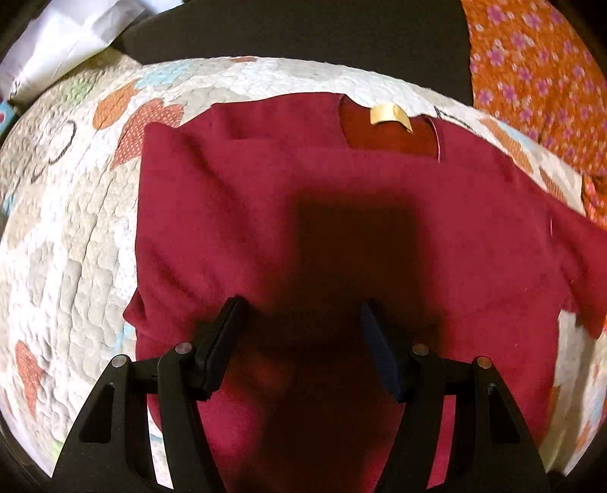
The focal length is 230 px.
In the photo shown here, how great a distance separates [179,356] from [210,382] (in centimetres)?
1.4

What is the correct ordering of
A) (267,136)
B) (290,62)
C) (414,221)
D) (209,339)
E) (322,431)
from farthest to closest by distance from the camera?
(290,62)
(267,136)
(414,221)
(322,431)
(209,339)

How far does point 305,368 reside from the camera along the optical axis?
11.5 centimetres

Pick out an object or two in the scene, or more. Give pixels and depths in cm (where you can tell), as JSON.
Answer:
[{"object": "red shirt", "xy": [235, 212], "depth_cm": 13.0}, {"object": "heart-patterned quilt", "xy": [64, 235]}, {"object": "dark cushion", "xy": [303, 30]}, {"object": "orange flowered cloth", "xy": [531, 64]}]

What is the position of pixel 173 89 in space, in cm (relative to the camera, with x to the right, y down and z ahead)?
(-15.4, -19.2, 20.3)

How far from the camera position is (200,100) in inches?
7.66

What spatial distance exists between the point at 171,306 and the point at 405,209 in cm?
15.3

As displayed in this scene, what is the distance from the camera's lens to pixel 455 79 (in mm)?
227

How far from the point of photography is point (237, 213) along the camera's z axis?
0.426ft

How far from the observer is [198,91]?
200 mm

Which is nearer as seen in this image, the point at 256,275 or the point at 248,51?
the point at 256,275

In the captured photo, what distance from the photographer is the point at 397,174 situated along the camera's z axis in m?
0.146

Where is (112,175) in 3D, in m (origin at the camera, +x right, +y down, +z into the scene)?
(-0.183, -0.072, 0.165)

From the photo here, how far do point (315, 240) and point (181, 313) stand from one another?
0.086m

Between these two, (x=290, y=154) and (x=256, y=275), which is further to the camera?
(x=290, y=154)

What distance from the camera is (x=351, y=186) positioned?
0.139 meters

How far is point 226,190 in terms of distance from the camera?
0.133m

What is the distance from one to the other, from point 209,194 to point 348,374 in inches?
5.13
